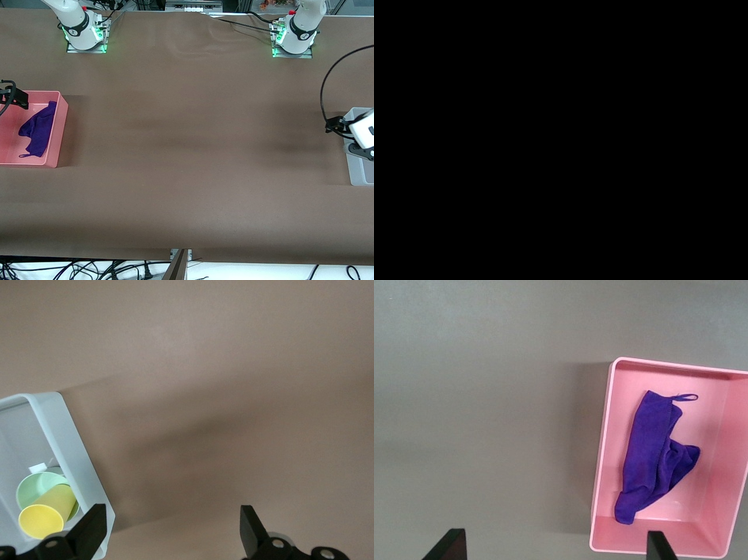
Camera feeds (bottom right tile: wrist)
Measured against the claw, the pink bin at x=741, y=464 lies right.
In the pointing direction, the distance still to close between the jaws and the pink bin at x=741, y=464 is 33 centimetres.
